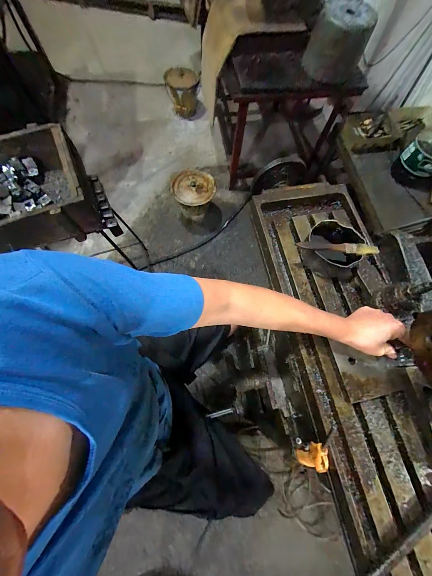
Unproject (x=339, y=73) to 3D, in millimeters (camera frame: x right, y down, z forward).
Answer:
(566, -985, 1067)

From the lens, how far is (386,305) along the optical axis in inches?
15.62

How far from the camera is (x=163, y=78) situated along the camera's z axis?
1.79 m

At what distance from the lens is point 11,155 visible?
0.66 m

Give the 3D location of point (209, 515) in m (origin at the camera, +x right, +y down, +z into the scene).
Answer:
(-0.015, 0.493, 0.504)

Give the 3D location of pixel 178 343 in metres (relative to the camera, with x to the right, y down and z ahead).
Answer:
(-0.098, 0.147, 0.611)

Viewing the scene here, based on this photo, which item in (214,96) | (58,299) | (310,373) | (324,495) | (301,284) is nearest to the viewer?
(58,299)

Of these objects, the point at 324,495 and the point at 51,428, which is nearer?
the point at 51,428

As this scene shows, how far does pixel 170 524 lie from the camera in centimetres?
112.8

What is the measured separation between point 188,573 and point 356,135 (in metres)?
2.18

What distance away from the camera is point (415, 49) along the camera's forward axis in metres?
1.35

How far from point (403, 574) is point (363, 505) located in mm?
80

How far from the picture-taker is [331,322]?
0.37 m

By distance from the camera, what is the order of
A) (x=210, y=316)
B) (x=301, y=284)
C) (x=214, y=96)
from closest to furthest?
(x=210, y=316), (x=301, y=284), (x=214, y=96)

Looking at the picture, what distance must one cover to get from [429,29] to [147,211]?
6.263 feet

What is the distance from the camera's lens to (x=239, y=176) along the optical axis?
166.7cm

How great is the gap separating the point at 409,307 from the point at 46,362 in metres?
0.50

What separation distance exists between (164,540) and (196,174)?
187.7 cm

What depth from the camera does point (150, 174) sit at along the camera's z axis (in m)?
1.91

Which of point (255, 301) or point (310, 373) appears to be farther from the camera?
point (310, 373)

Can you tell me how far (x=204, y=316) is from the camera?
1.060 feet

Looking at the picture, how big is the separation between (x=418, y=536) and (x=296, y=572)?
1054 mm

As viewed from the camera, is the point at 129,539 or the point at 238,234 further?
the point at 238,234
